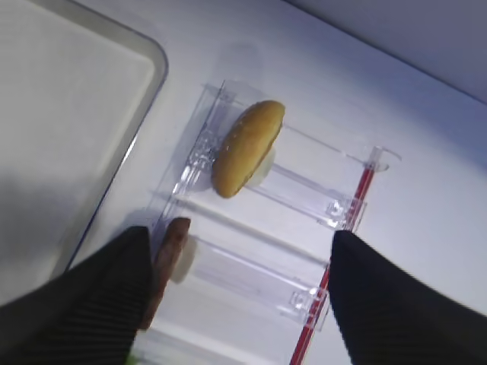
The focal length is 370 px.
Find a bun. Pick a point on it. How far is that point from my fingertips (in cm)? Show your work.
Where the fingertips would meet: pixel (244, 247), depth ~ 12.2 cm
Bun: pixel (251, 137), depth ~ 28.2 cm
Ahead = object depth - fingertip depth = 28.2 - 12.2 = 16.0 cm
Right of the fingertips ~ 0.5 cm
Down from the fingertips ~ -5.1 cm
Total distance = sqrt(ahead**2 + right**2 + down**2) = sqrt(16.0**2 + 0.5**2 + (-5.1)**2) = 16.8 cm
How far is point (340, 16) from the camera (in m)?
0.386
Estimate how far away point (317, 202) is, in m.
0.376
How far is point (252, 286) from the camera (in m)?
0.357
